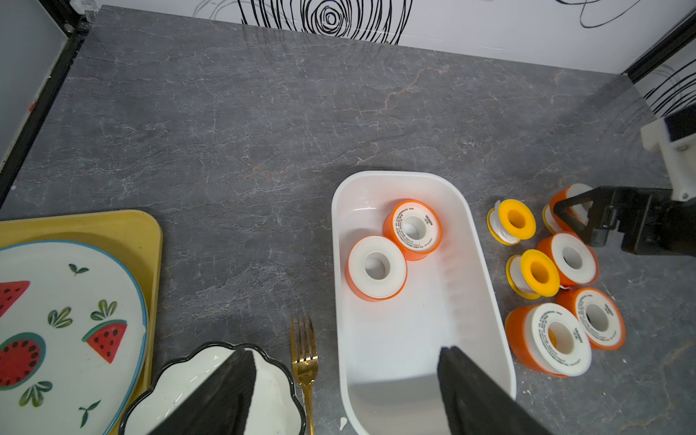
forward gap from the jaw tips along the gripper's pointing direction to the box near x=406, y=331: 14 cm
end effector lateral offset to the box near x=406, y=331: 7 cm right
